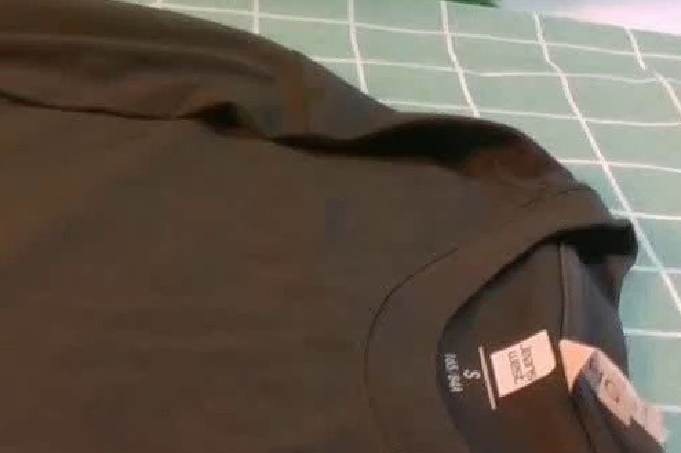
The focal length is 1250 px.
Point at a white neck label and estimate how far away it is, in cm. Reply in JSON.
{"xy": [521, 365], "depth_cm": 42.4}
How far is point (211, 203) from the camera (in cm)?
49.2
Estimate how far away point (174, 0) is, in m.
0.639
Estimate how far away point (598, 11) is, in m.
0.701
